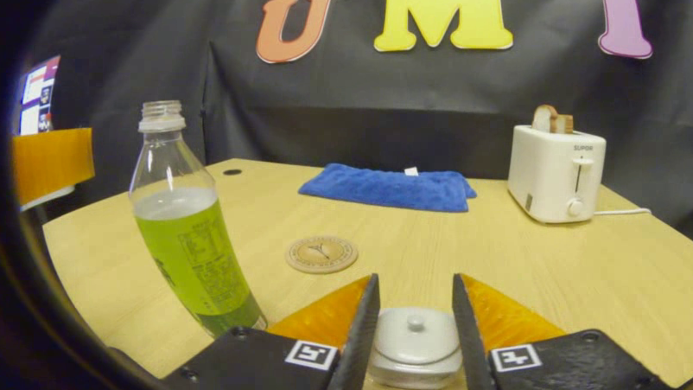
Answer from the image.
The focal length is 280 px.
In this image, the depth of the wooden table located at (628, 278) is roughly 7.5 in.
The camera sees the point at (372, 151) at a depth of 30.9 in.
Of the teapot located at (416, 356) and the blue cloth located at (386, 187), the more remote from the camera is the blue cloth.
Relative to the camera, the round coaster located at (322, 254) sits at a depth of 13.7 in.
Between the point at (276, 236) and the point at (282, 143), the one that comes first in depth is the point at (276, 236).
In this image, the depth of the white toaster located at (556, 173) is roughly 13.6 in.
